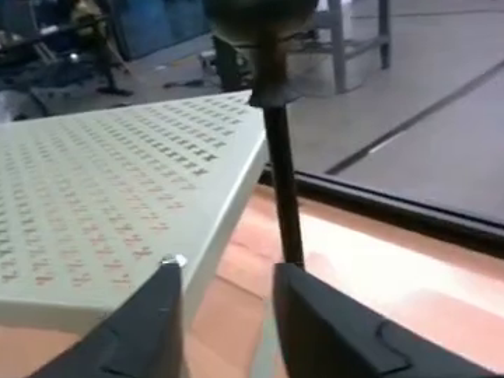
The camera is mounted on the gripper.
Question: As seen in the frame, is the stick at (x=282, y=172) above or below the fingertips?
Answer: Above.

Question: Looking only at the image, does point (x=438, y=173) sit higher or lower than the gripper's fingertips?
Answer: Higher.

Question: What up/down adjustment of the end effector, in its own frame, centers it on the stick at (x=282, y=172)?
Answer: Up by 2.4 centimeters.

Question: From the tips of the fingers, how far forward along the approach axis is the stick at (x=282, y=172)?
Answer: 1.4 centimeters.

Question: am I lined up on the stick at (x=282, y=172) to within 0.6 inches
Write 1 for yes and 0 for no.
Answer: 0

